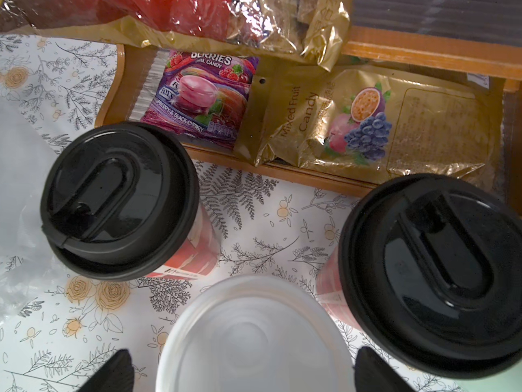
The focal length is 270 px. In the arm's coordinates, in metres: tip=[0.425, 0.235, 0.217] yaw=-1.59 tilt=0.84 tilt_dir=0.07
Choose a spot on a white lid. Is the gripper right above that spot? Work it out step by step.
White lid: at (254, 381)
Going straight down, the gripper lands at: (246, 357)
Gap right in the picture ≈ 0.003 m
Gap up in the picture ≈ -0.008 m
Picture right, in the arm's axes = (cos(yaw), sin(yaw)) = (cos(-1.59), sin(-1.59)) = (-0.019, -1.000)
Picture up, in the arm's axes = (-sin(yaw), cos(yaw)) = (1.000, -0.019)
Move = gap right × picture right + gap up × picture up = 0.003 × (-0.019, -1.000) + (-0.008) × (1.000, -0.019) = (-0.008, -0.003) m
Goal = tip + move = (0.425, 0.235) + (-0.008, -0.003) = (0.417, 0.232) m
Distance to move = √((-0.008)² + (-0.003)²) = 0.009 m
Lined up (within 0.02 m)? 0.009 < 0.02, so yes
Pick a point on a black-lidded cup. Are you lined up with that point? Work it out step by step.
Black-lidded cup: at (433, 276)
Going straight down, the gripper lands at: (246, 357)
Gap right in the picture ≈ 0.079 m
Gap up in the picture ≈ 0.031 m
Picture right, in the arm's axes = (cos(yaw), sin(yaw)) = (cos(-1.59), sin(-1.59)) = (-0.019, -1.000)
Picture up, in the arm's axes = (-sin(yaw), cos(yaw)) = (1.000, -0.019)
Move = gap right × picture right + gap up × picture up = 0.079 × (-0.019, -1.000) + 0.031 × (1.000, -0.019) = (0.029, -0.080) m
Goal = tip + move = (0.425, 0.235) + (0.029, -0.080) = (0.454, 0.155) m
Distance to move = √(0.029² + (-0.080)²) = 0.085 m
Lined up (within 0.02 m)? 0.085 ≥ 0.02, so no
